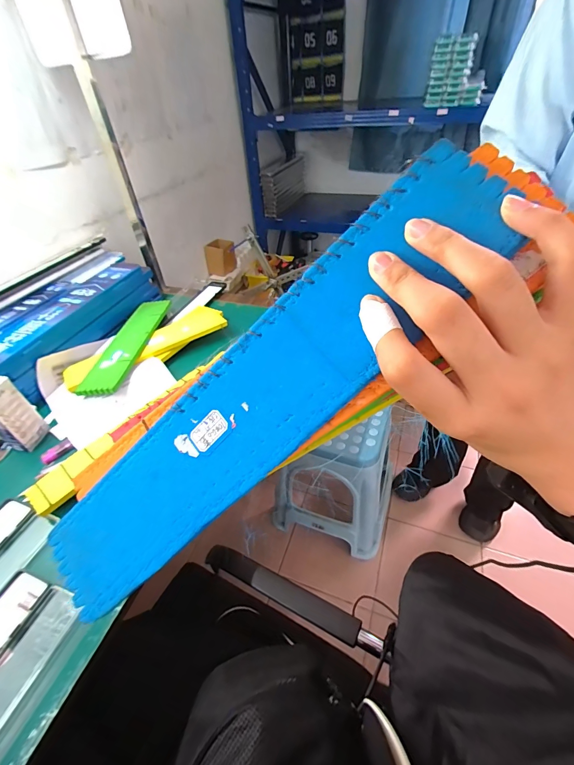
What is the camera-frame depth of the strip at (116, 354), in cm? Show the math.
Opposite edges: (164, 300), (90, 396)
Actual size across the line of sight ≈ 26.9 cm
Size in pixels = √((164 − 90)² + (396 − 300)²) = 121 px
Focal length ≈ 340 px
Depth = focal length × actual size ÷ size in pixels = 340 × 26.9 ÷ 121 = 75.6 cm
